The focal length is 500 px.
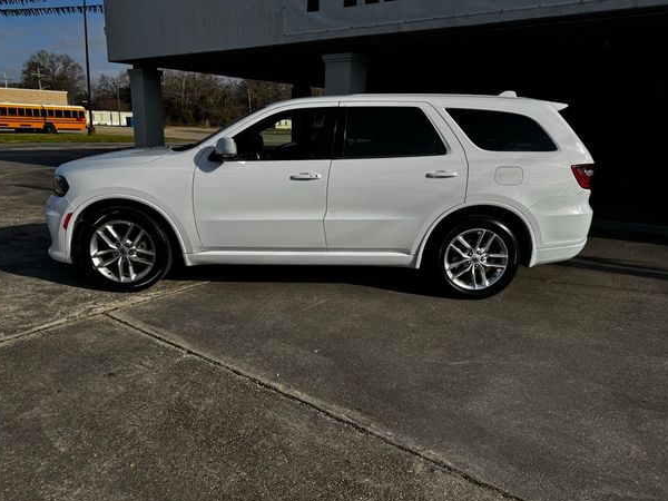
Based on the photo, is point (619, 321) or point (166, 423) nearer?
point (166, 423)

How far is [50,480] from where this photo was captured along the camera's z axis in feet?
7.16

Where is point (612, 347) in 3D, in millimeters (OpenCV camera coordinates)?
(2045, 715, 3706)

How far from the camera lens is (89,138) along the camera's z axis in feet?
122

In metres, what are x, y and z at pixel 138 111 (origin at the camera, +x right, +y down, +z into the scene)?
(-6.30, -4.46, 16.00)

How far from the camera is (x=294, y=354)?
135 inches

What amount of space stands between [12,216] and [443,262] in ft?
22.9

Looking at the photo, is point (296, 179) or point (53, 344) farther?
point (296, 179)

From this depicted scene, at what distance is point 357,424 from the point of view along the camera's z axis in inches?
104

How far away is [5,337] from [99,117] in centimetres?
8483

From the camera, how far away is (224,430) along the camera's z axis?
2569mm

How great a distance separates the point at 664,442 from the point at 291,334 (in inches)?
92.4

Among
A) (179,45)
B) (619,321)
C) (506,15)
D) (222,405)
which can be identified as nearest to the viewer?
(222,405)

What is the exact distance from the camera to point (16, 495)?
2081mm

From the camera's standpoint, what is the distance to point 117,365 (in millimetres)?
3198

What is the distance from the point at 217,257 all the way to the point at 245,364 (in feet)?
5.03

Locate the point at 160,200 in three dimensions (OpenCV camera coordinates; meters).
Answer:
(-1.52, -0.43, 4.37)

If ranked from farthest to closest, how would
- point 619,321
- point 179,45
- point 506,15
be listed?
point 179,45
point 506,15
point 619,321

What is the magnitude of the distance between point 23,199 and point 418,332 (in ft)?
28.9

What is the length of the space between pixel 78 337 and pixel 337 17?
8.04 metres

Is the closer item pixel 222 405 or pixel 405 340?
pixel 222 405

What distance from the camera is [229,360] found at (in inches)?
130

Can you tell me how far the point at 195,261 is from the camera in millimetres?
4566
